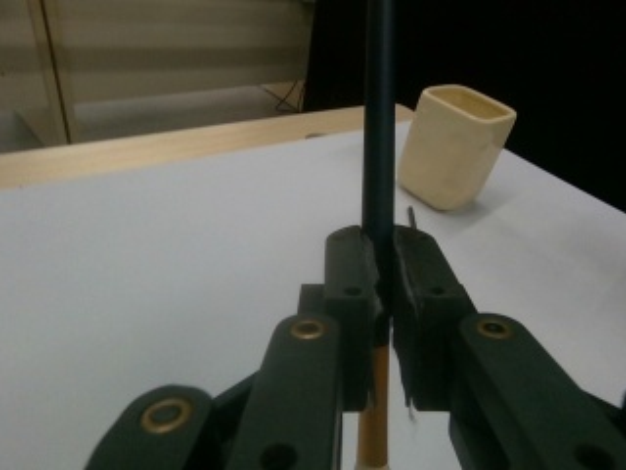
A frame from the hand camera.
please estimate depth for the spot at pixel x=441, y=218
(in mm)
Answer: 447
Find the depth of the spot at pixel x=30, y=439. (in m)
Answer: 0.216
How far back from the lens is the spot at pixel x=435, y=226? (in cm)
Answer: 43.4
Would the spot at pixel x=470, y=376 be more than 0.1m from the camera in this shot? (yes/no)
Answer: No.
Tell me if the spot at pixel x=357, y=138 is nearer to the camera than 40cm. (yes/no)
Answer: No.
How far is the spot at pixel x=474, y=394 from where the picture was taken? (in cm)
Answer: 6.5
